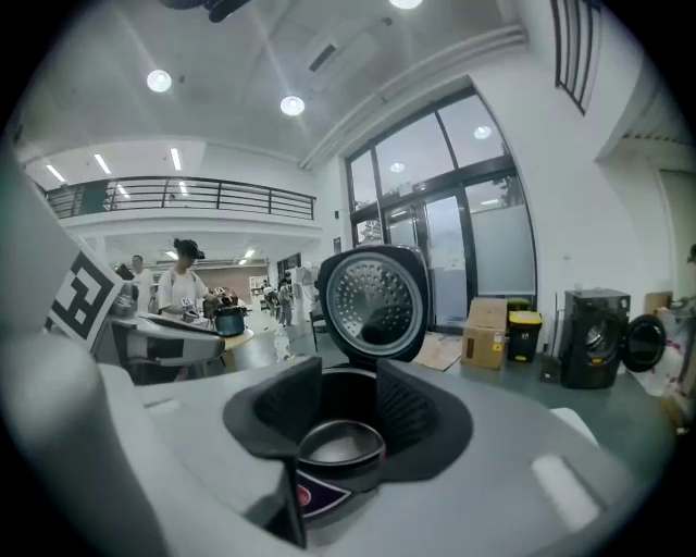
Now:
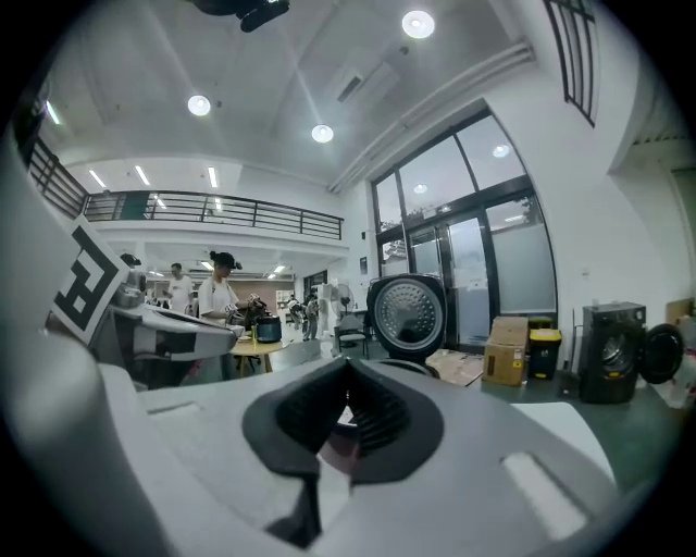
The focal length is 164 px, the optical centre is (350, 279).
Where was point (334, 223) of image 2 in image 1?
[306, 202]
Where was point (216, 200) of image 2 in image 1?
[179, 183]
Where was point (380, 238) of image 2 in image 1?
[354, 218]
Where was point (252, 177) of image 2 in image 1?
[217, 156]
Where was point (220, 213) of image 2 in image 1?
[182, 197]
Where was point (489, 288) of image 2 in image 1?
[467, 269]
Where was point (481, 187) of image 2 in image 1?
[460, 165]
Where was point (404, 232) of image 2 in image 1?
[379, 210]
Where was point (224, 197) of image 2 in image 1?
[187, 179]
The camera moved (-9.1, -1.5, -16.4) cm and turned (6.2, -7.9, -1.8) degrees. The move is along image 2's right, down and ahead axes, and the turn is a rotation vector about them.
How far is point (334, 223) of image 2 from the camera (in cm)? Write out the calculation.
Match in image 1: (306, 202)
Lens distortion: small
Without the rotation = (306, 202) rotated by (-6.2, 7.9, 1.8) degrees = (333, 223)
Parallax in x = 333 - 334 = -1 px, too small to triangulate
Estimated depth ~ 502.3 cm
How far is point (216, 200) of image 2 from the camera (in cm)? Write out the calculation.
Match in image 1: (179, 183)
Lens distortion: too large to triangulate
Estimated depth ~ 321.3 cm
